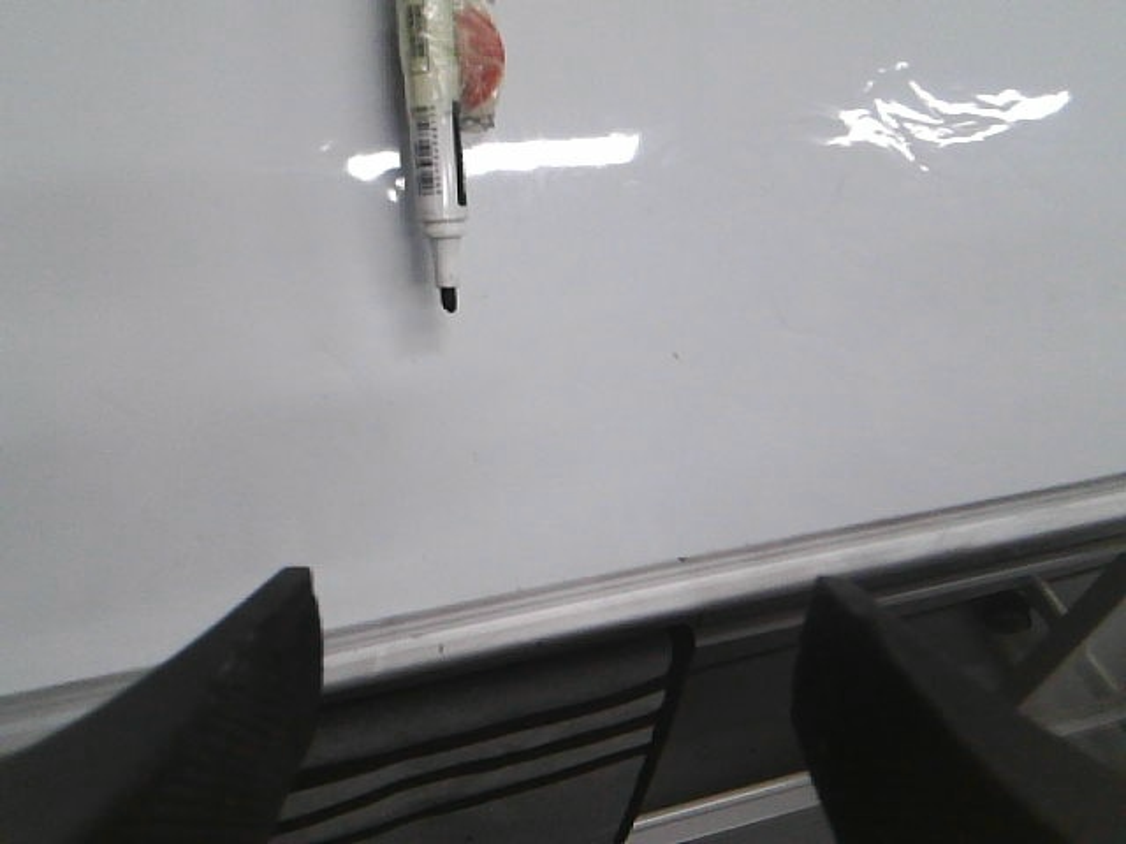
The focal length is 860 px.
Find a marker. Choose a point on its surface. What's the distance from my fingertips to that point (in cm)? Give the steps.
Where the fingertips would meet: at (561, 633), depth ≈ 11.6 cm
Marker: at (428, 34), depth ≈ 23.3 cm
Ahead = object depth - fingertip depth = 23.3 - 11.6 = 11.7 cm
Right of the fingertips ≈ -3.6 cm
Down from the fingertips ≈ -12.7 cm
Straight-line distance = √(ahead² + right² + down²) = √(11.7² + (-3.6)² + (-12.7)²) = 17.6 cm
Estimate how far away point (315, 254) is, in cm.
26.0
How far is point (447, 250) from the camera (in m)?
0.248
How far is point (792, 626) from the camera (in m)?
0.455
